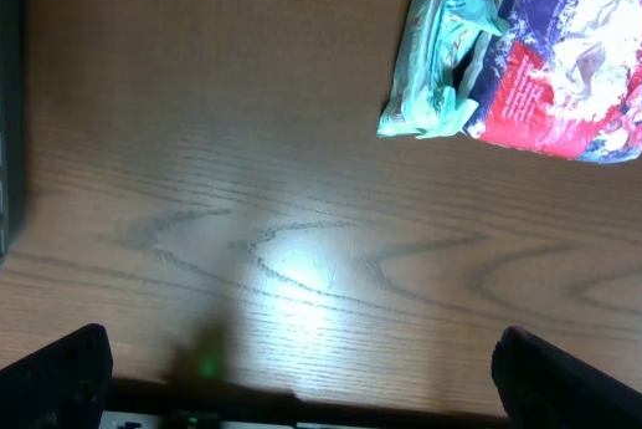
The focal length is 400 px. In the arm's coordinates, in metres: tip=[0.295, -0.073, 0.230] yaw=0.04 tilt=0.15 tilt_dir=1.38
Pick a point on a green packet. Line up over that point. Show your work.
Green packet: at (452, 13)
Spot straight below the gripper: (289, 156)
Offset right in the picture ≈ 0.101 m
Offset up in the picture ≈ 0.100 m
Picture right, in the arm's axes = (cos(yaw), sin(yaw)) = (cos(0.04), sin(0.04)) = (0.999, 0.040)
Picture up, in the arm's axes = (-sin(yaw), cos(yaw)) = (-0.040, 0.999)
Move = offset right * picture right + offset up * picture up = 0.101 * (0.999, 0.040) + 0.100 * (-0.040, 0.999) = (0.097, 0.104) m
Target = tip + move = (0.295, -0.073) + (0.097, 0.104) = (0.392, 0.031) m
Distance to move = sqrt(0.097^2 + 0.104^2) = 0.142 m
Already lined up (within 0.02 m)? 0.142 >= 0.02, so no
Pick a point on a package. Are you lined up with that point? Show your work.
Package: at (568, 81)
Spot straight below the gripper: (289, 156)
Offset right in the picture ≈ 0.175 m
Offset up in the picture ≈ 0.061 m
Picture right, in the arm's axes = (cos(yaw), sin(yaw)) = (cos(0.04), sin(0.04)) = (0.999, 0.040)
Picture up, in the arm's axes = (-sin(yaw), cos(yaw)) = (-0.040, 0.999)
Move = offset right * picture right + offset up * picture up = 0.175 * (0.999, 0.040) + 0.061 * (-0.040, 0.999) = (0.172, 0.068) m
Target = tip + move = (0.295, -0.073) + (0.172, 0.068) = (0.467, -0.005) m
Distance to move = sqrt(0.172^2 + 0.068^2) = 0.185 m
Lined up (within 0.02 m)? 0.185 >= 0.02, so no
